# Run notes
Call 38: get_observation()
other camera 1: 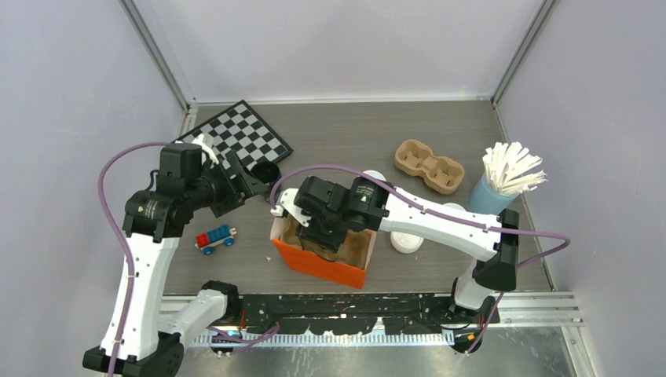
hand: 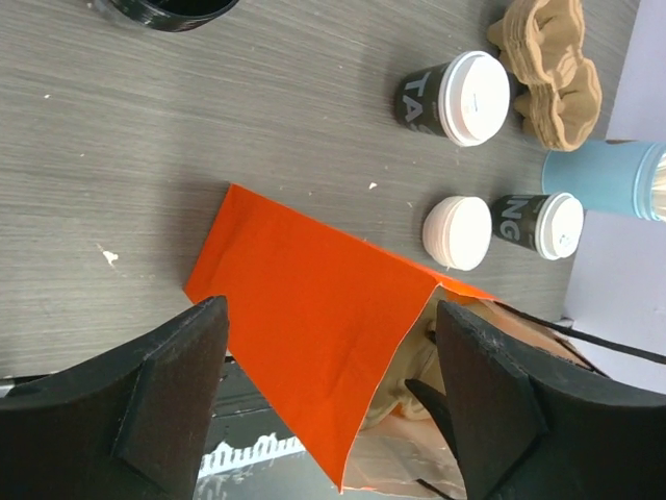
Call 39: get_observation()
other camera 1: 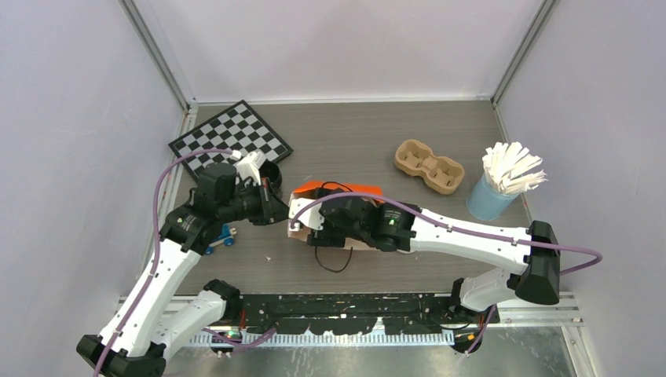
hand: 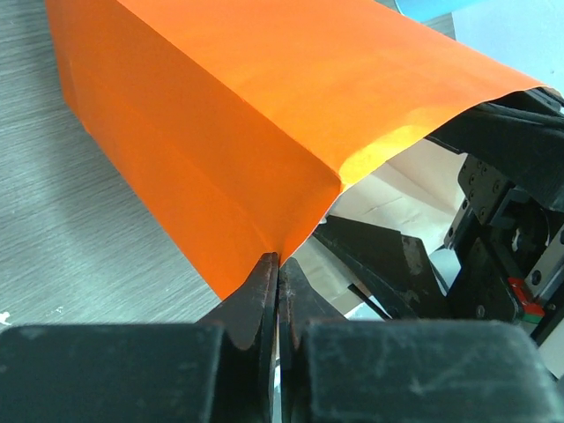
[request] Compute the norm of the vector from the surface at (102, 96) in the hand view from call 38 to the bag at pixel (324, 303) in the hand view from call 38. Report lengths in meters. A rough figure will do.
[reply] They're about 0.24 metres apart.
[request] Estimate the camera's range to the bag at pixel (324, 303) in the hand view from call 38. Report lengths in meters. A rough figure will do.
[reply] Close to 0.26 metres.
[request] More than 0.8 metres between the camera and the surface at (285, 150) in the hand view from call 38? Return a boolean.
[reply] false
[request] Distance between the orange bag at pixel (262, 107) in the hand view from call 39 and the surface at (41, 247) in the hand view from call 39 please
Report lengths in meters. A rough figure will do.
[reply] About 0.26 metres.
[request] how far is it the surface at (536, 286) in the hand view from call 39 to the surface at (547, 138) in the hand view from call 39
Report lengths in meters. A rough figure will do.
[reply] About 0.06 metres, straight-line.
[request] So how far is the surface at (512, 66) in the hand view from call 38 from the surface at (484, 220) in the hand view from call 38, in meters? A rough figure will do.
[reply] Close to 0.19 metres.
